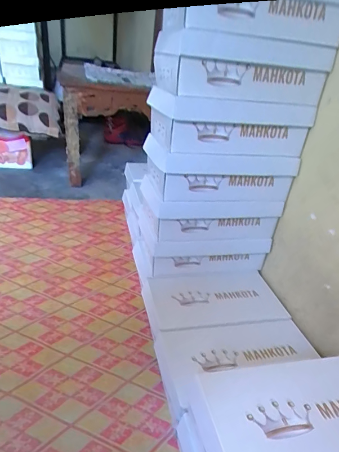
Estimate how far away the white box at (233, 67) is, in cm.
64.8
